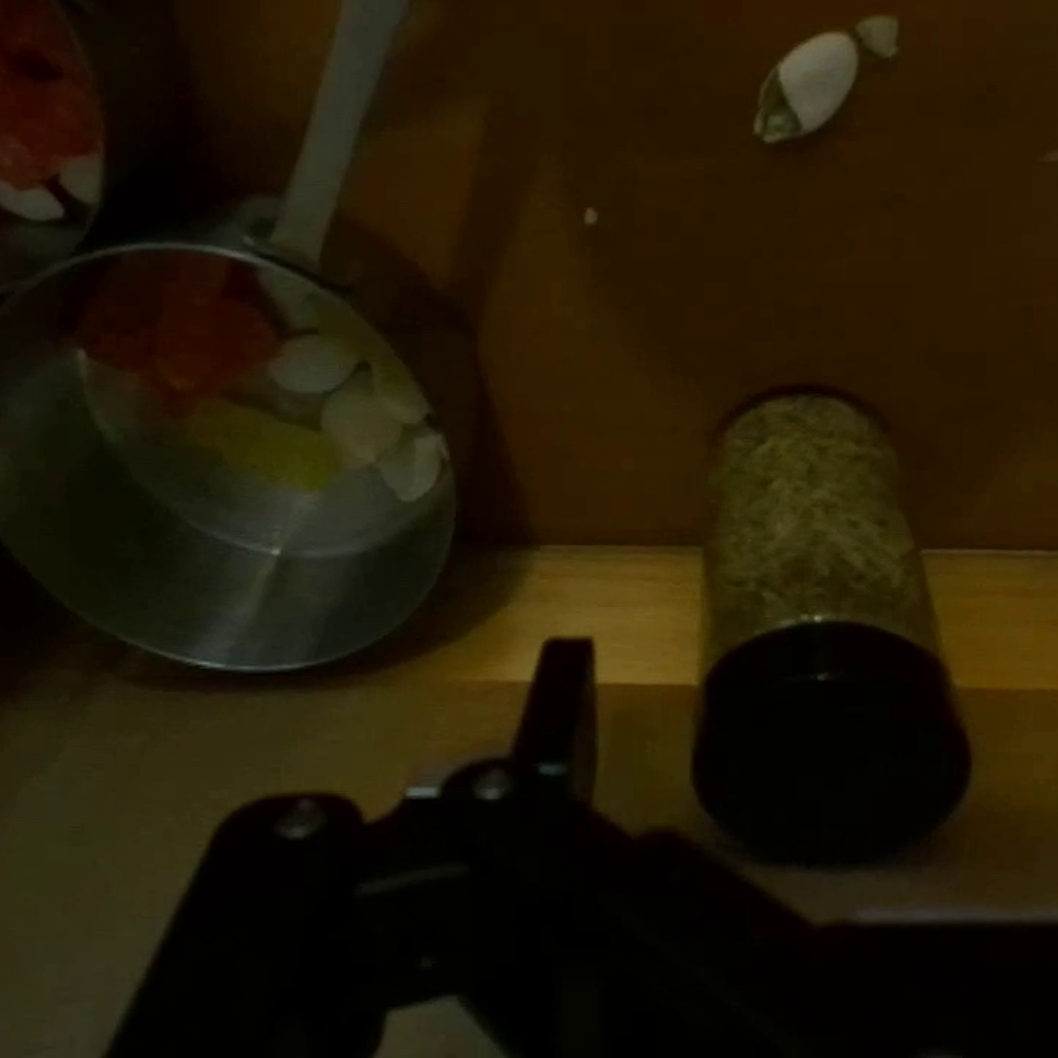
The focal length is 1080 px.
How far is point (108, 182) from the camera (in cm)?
18.3
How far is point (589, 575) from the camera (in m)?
0.26
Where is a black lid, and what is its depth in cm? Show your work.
Pixel: (833, 739)
Opposite edges: (694, 749), (964, 736)
Size in pixels = √((964 - 694)² + (749 - 736)²) = 270 px
Actual size ≈ 4.7 cm
Distance from the camera = focal length × actual size / size in pixels = 1080 × 4.7 / 270 = 18.8 cm
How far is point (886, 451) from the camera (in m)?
0.24
